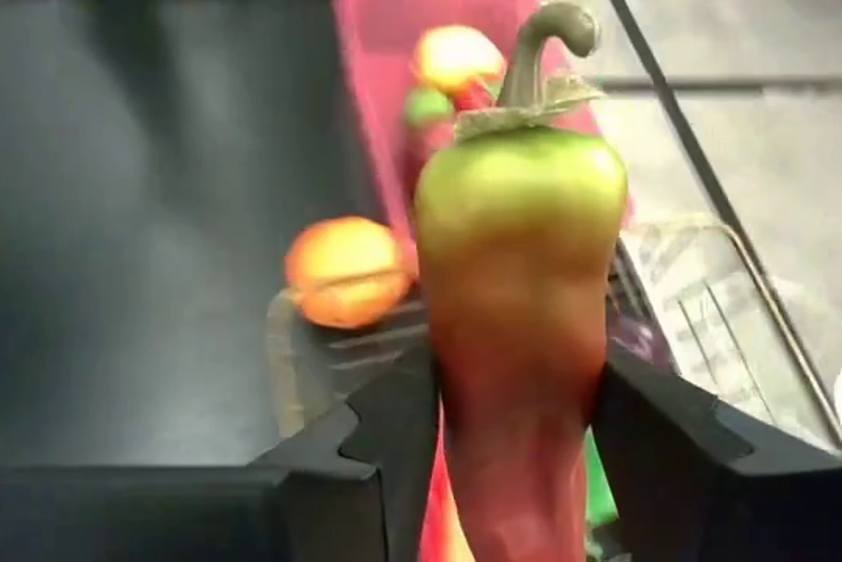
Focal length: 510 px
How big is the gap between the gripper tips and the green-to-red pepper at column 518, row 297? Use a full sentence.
The distance separating the green-to-red pepper at column 518, row 297 from the fingertips is 2.8 cm.
